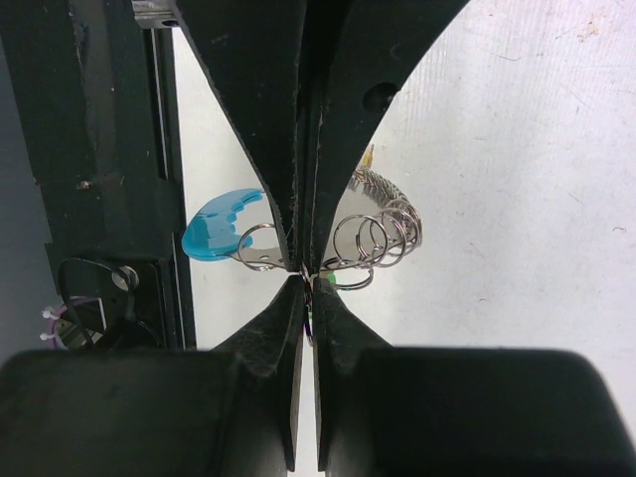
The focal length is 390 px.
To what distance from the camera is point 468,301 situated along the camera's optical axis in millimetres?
412

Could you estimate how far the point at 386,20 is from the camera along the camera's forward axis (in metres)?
0.067

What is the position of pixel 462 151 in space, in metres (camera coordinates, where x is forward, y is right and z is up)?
(0.358, 0.134, 0.079)

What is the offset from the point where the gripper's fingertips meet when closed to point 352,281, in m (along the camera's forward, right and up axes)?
(0.265, 0.041, -0.028)

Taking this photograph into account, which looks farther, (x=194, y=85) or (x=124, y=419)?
(x=194, y=85)

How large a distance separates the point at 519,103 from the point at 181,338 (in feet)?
1.407

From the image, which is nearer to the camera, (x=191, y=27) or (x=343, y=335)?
(x=191, y=27)

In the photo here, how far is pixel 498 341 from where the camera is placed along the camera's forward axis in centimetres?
42.7

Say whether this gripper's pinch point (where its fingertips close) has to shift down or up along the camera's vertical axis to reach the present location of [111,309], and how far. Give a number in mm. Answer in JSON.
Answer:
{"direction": "down", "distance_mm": 63}

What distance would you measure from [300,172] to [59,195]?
1.300 ft

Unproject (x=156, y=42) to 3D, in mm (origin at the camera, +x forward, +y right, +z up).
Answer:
(346, -142, 174)

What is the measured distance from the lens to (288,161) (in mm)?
99

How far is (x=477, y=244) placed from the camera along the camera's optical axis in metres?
0.389

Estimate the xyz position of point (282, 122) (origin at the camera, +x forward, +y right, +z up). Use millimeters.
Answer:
(88, -7, 26)

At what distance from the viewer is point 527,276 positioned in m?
0.397

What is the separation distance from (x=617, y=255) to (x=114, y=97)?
0.510 metres

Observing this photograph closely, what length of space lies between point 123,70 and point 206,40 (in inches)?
13.80

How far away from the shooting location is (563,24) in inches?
12.41

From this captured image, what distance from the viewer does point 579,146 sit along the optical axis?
0.348 meters

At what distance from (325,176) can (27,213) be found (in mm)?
438

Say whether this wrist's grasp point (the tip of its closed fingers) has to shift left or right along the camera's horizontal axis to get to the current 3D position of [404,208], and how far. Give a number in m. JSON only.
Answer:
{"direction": "right", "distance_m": 0.049}

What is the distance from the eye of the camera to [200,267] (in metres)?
0.424

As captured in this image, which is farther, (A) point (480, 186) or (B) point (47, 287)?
(B) point (47, 287)

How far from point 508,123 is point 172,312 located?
39.8 cm

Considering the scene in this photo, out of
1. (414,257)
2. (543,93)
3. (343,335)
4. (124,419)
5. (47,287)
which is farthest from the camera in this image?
(47,287)

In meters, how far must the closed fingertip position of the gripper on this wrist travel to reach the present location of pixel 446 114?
0.264

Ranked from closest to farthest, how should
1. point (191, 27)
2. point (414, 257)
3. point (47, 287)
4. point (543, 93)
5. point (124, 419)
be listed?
point (124, 419) < point (191, 27) < point (543, 93) < point (414, 257) < point (47, 287)
